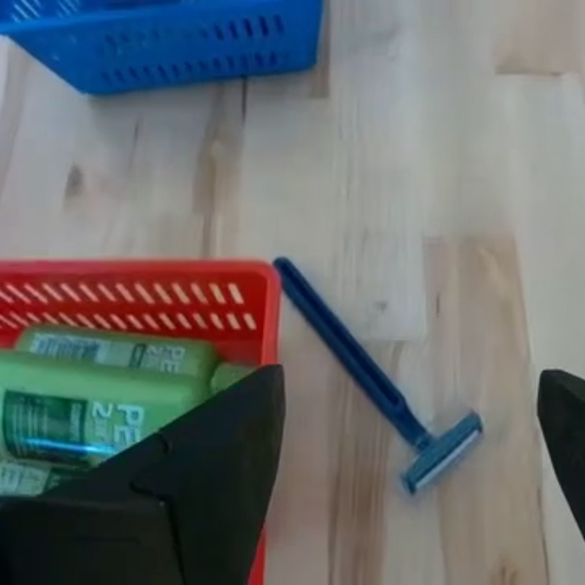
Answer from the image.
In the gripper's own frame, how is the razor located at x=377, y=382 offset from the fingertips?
0.2 inches left / 1.9 inches down / 3.6 inches forward
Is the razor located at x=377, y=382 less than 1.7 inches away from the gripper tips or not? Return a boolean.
False
